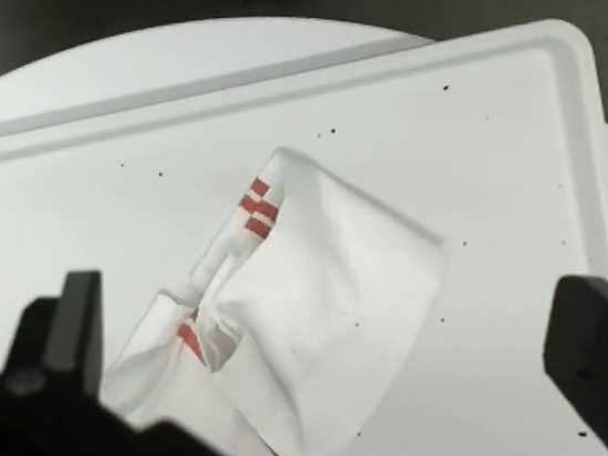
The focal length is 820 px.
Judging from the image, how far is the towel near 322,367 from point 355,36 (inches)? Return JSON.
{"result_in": 9.5}

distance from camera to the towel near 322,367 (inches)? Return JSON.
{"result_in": 23.5}

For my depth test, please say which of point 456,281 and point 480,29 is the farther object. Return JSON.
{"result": "point 480,29"}

